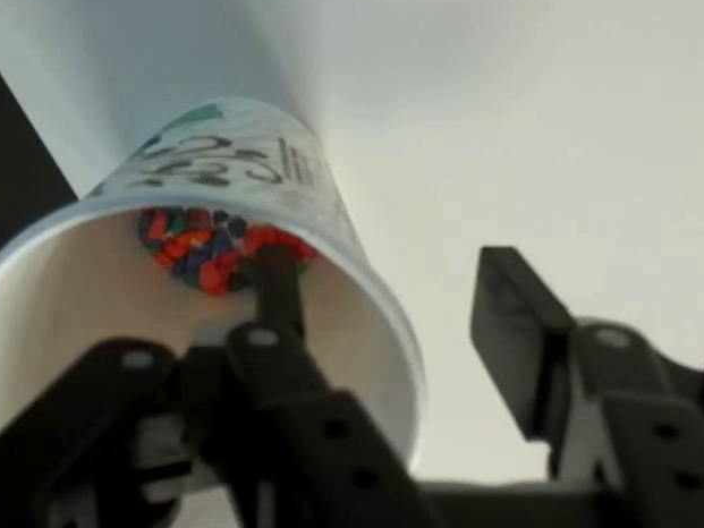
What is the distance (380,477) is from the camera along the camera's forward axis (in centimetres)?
9.1

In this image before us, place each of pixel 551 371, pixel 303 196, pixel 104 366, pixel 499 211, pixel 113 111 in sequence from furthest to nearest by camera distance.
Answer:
pixel 499 211 > pixel 113 111 > pixel 303 196 > pixel 551 371 > pixel 104 366

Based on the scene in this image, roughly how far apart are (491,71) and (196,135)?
0.096m

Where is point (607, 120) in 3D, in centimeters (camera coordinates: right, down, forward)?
(7.3, -4.2, 25.3)

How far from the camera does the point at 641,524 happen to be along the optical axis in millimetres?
87

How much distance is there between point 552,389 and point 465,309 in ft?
0.464

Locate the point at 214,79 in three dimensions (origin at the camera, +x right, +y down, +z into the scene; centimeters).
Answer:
(-4.1, -5.5, 24.1)

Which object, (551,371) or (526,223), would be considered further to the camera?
(526,223)

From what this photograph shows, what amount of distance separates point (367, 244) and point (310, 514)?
185 mm

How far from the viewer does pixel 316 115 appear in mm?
247

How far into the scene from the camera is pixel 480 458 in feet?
1.013

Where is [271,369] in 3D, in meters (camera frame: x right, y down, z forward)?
(-0.011, 0.015, 0.118)

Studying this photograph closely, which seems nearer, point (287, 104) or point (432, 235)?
point (287, 104)

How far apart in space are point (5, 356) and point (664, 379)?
0.122 metres

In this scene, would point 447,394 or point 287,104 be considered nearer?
point 287,104

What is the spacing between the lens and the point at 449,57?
24.2 centimetres

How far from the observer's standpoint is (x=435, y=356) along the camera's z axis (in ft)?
0.946

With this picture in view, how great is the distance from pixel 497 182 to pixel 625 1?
61 millimetres

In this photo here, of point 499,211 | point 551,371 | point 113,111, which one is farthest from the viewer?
point 499,211

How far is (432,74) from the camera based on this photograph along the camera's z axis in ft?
0.799

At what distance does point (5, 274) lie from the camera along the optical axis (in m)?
0.147

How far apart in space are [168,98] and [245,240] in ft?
0.161

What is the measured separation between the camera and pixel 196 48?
236 millimetres
